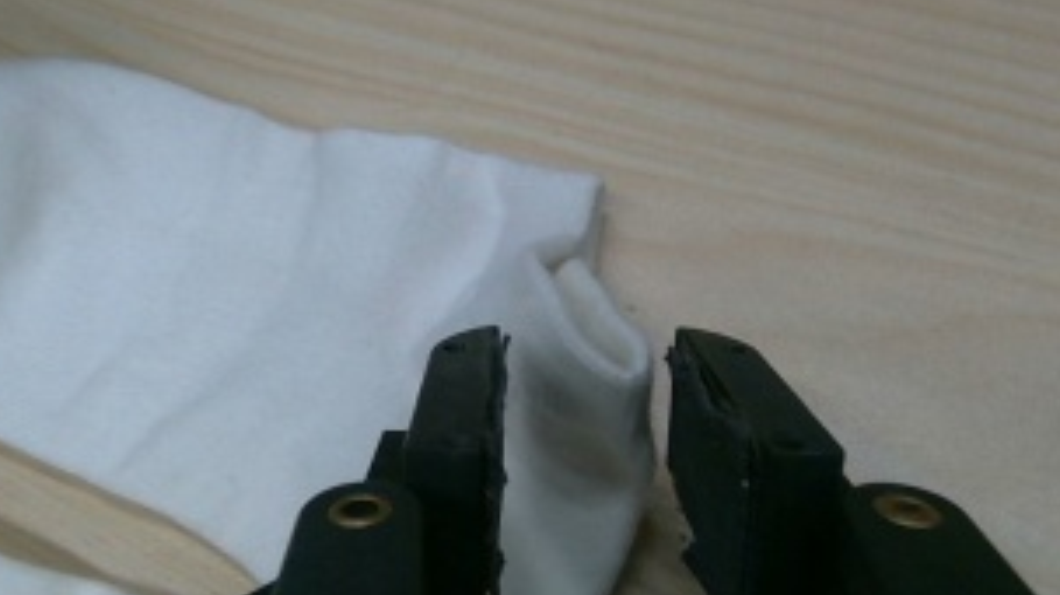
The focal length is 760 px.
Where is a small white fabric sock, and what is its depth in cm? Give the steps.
Position in the image: (159, 281)
Edge pixels: (156, 510), (372, 134)
Apparent size = sqrt((372 - 156)**2 + (510 - 134)**2) = 434 px
True size ~ 8.0 cm
Distance = focal length * true size / apparent size = 760 * 8.0 / 434 = 14.0 cm
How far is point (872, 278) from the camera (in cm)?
13.2
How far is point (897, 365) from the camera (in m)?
0.125
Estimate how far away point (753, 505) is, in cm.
7.2
